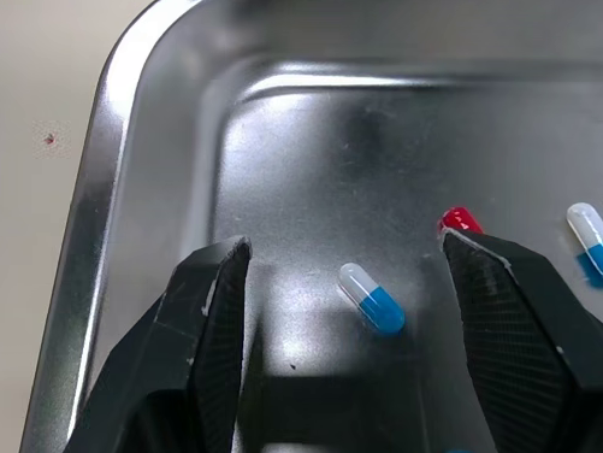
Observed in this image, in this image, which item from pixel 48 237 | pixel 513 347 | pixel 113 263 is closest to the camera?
pixel 513 347

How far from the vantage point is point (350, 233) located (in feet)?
0.407

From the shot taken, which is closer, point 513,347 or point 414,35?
point 513,347

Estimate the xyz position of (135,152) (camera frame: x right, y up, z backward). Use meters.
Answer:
(-0.040, 0.018, -0.113)

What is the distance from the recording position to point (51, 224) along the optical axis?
12.6 centimetres

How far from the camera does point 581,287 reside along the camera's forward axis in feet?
0.386

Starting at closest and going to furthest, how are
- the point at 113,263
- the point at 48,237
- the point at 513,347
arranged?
1. the point at 513,347
2. the point at 113,263
3. the point at 48,237

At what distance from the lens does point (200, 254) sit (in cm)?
9.7

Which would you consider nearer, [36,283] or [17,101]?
[36,283]

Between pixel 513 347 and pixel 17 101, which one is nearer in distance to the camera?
pixel 513 347

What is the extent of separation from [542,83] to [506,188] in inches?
1.54

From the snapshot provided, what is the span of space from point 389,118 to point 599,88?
6.6 centimetres

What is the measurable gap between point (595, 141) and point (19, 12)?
187 millimetres

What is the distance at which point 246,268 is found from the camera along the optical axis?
0.110 metres

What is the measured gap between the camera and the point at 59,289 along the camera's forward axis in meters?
0.098

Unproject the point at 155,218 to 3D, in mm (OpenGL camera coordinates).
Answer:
(-35, 2, -115)

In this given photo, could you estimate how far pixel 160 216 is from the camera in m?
0.116

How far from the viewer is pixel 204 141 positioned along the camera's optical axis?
13.0 cm

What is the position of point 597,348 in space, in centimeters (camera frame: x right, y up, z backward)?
(3.8, -1.6, -6.1)

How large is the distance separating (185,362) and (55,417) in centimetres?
4.5

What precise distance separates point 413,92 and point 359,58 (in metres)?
0.019

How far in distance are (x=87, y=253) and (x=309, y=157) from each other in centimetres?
6.3

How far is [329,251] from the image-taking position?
0.122 m
